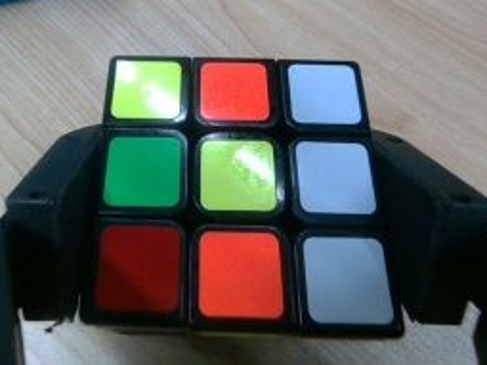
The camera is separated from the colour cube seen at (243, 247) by 6.9 centimetres.
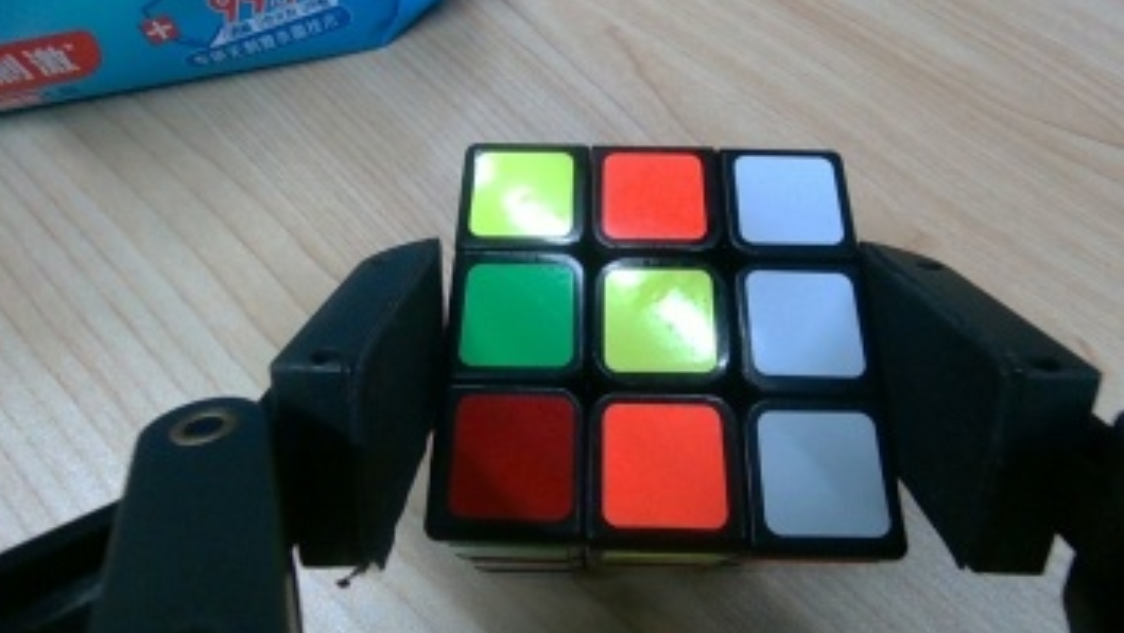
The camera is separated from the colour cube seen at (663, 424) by 7.5 centimetres.
